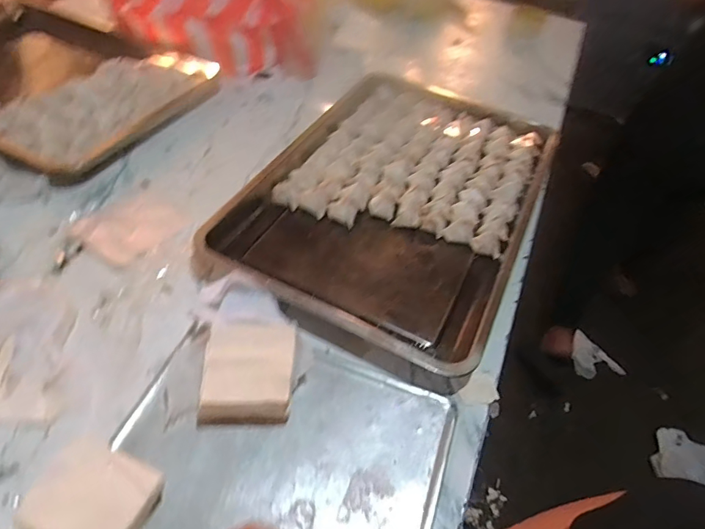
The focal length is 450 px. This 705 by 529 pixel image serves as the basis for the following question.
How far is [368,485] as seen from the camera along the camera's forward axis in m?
0.460

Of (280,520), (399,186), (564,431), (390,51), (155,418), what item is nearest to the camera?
(280,520)

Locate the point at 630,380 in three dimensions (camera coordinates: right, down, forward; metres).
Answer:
(0.789, 0.330, 1.288)

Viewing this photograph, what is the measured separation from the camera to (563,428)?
4.075ft

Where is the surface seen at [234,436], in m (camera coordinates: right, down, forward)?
(-0.125, 0.182, 0.482)

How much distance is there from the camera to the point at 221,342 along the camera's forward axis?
1.593 feet

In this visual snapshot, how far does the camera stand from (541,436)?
1.266m

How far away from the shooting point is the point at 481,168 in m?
0.793

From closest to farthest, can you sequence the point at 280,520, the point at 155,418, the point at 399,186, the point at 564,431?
the point at 280,520 → the point at 155,418 → the point at 399,186 → the point at 564,431

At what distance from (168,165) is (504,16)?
966 millimetres

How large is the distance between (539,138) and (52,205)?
820 millimetres

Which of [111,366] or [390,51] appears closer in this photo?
[111,366]

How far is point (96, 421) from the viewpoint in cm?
49.2

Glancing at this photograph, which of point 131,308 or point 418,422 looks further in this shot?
point 131,308

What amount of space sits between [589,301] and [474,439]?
1.003 m

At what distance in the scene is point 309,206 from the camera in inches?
27.57

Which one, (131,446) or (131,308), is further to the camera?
(131,308)

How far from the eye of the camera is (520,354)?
4.199 feet

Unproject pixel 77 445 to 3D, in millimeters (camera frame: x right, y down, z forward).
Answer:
(-257, 170, 425)

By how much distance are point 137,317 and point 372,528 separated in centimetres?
37.2

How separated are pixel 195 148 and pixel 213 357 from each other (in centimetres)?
45.2

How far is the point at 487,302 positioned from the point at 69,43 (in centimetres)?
119.0

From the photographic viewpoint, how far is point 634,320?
1.216m
